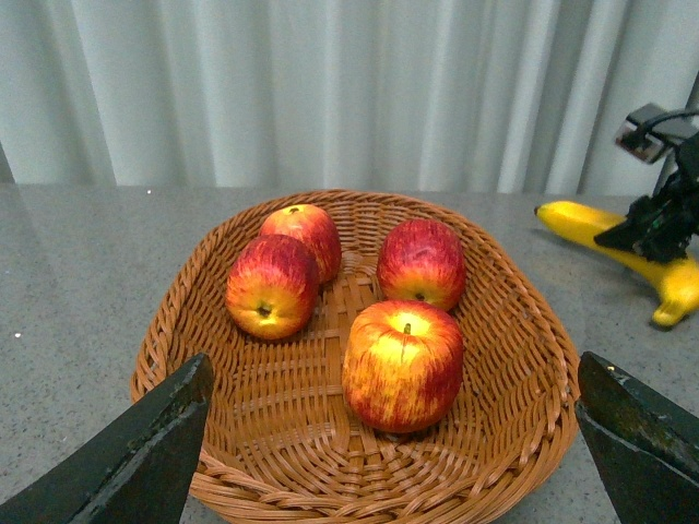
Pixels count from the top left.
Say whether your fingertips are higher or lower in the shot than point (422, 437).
Higher.
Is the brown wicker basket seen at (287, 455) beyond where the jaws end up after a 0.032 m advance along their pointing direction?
Yep.
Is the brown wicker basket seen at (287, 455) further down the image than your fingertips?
Yep.
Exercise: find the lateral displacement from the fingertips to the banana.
Right 0.229 m.
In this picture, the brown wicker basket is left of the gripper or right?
Left.
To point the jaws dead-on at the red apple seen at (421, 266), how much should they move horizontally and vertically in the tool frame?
Right 0.043 m, down 0.087 m.
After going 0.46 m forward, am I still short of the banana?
Nope.
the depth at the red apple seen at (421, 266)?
0.315 m.
